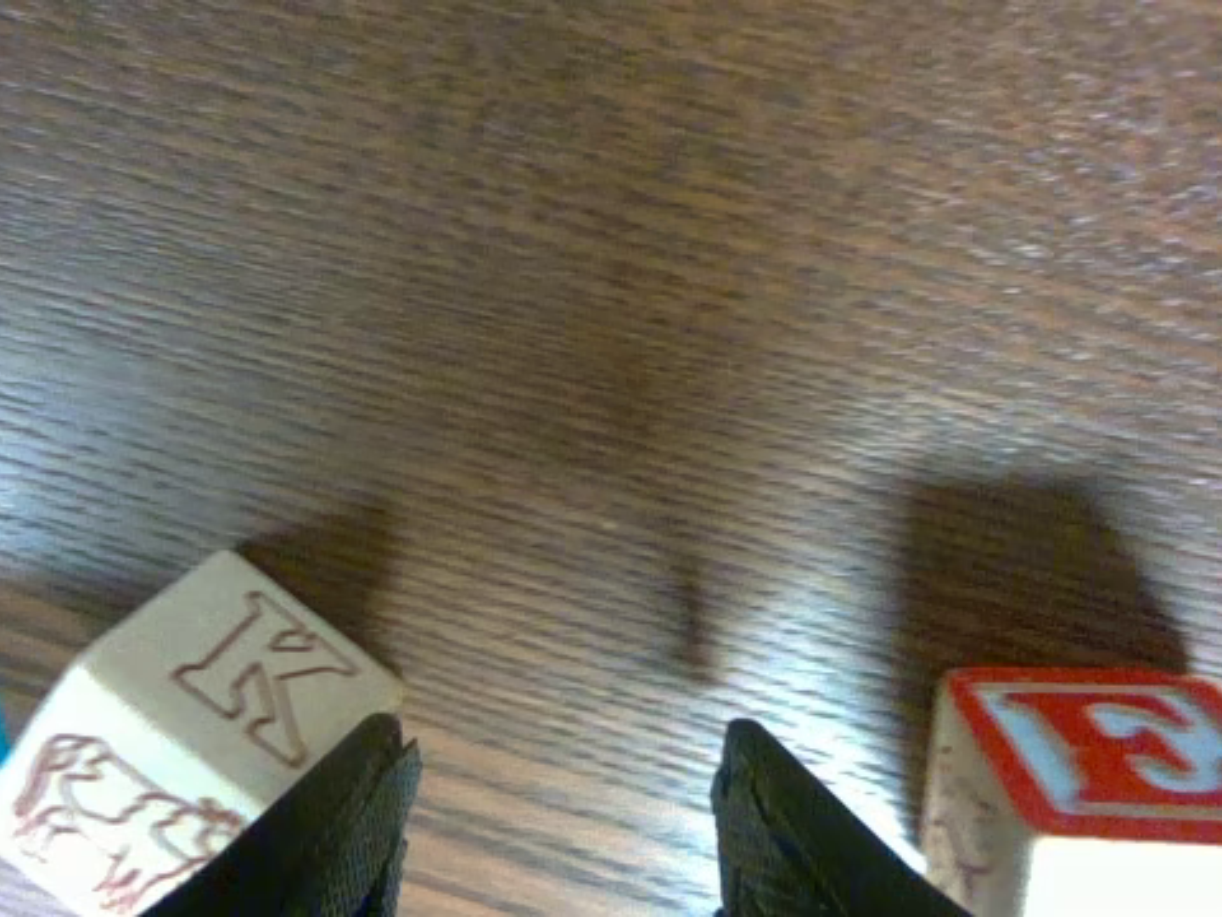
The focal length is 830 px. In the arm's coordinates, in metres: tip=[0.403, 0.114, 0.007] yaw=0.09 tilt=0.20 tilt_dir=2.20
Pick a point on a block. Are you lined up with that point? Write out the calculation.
Block: at (1121, 803)
Where the gripper would land: (570, 685)
Offset right in the picture ≈ 0.055 m
Offset up in the picture ≈ 0.006 m (measured in the arm's xy plane; from this camera angle, the point appears below the landing spot)
Picture right, in the arm's axes = (cos(yaw), sin(yaw)) = (cos(0.09), sin(0.09)) = (0.996, 0.090)
Picture up, in the arm's axes = (-sin(yaw), cos(yaw)) = (-0.090, 0.996)
Move = offset right × picture right + offset up × picture up = 0.055 × (0.996, 0.090) + 0.006 × (-0.090, 0.996) = (0.054, 0.011) m
Target = tip + move = (0.403, 0.114) + (0.054, 0.011) = (0.457, 0.125) m
Length of the move = √(0.054² + 0.011²) = 0.055 m
Lined up (within 0.02 m)? 0.055 ≥ 0.02, so no
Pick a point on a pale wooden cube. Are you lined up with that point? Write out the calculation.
Pale wooden cube: at (204, 701)
Where the gripper would land: (570, 685)
Offset right in the picture ≈ -0.042 m
Offset up in the picture ≈ 0.005 m
Picture right, in the arm's axes = (cos(yaw), sin(yaw)) = (cos(0.09), sin(0.09)) = (0.996, 0.090)
Picture up, in the arm's axes = (-sin(yaw), cos(yaw)) = (-0.090, 0.996)
Move = offset right × picture right + offset up × picture up = -0.042 × (0.996, 0.090) + 0.005 × (-0.090, 0.996) = (-0.042, 0.001) m
Target = tip + move = (0.403, 0.114) + (-0.042, 0.001) = (0.361, 0.115) m
Length of the move = √((-0.042)² + 0.001²) = 0.042 m
Lined up (within 0.02 m)? 0.042 ≥ 0.02, so no
